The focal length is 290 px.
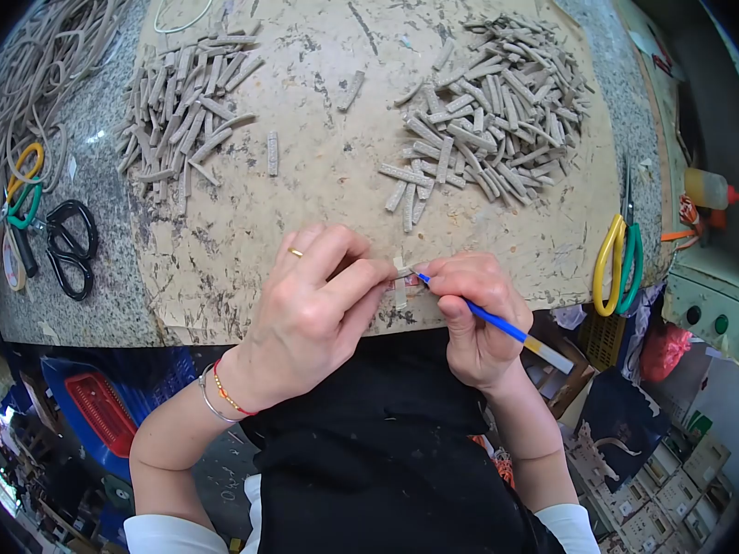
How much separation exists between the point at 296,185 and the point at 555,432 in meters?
0.370

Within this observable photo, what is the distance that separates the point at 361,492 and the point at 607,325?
4.055ft

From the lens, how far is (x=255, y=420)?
0.276 m

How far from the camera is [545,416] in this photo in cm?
24.0

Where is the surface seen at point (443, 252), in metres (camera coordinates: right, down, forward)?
(0.055, -0.018, 0.208)

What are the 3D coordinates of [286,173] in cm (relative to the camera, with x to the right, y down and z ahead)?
(-5.7, -7.2, 18.4)

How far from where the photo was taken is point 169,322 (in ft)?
0.649

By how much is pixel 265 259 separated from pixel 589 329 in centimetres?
135.6

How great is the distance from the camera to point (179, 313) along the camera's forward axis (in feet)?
0.651

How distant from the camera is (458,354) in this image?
174 mm

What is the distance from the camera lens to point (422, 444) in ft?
0.719

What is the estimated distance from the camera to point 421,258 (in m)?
0.207

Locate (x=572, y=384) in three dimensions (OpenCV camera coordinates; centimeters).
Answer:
(55.0, 28.6, 58.1)

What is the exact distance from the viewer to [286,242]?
172mm

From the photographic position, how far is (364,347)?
12.17 inches

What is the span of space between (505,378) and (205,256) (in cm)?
26.0
